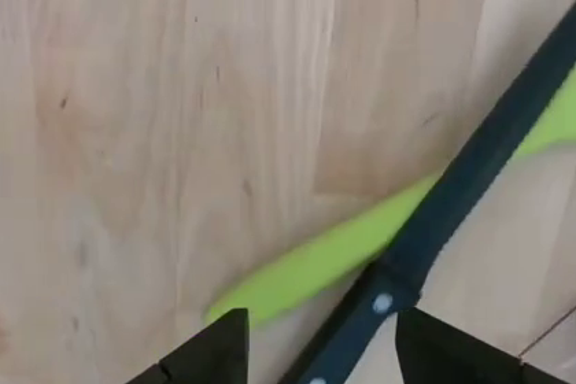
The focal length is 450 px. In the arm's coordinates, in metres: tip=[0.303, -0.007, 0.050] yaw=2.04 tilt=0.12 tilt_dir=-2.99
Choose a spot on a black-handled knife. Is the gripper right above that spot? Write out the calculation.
Black-handled knife: at (346, 349)
Where the gripper would land: (304, 274)
Gap right in the image: about 0.014 m
Gap up in the image: about -0.026 m
Image right, in the arm's axes = (cos(yaw), sin(yaw)) = (cos(2.04), sin(2.04)) = (-0.452, 0.892)
Image up, in the arm's axes = (-sin(yaw), cos(yaw)) = (-0.892, -0.452)
Move = gap right * image right + gap up * image up = 0.014 * (-0.452, 0.892) + (-0.026) * (-0.892, -0.452) = (0.017, 0.024) m
Goal = tip + move = (0.303, -0.007) + (0.017, 0.024) = (0.320, 0.017) m
Distance to move = sqrt(0.017^2 + 0.024^2) = 0.029 m
Lined up (within 0.02 m)? 0.029 >= 0.02, so no
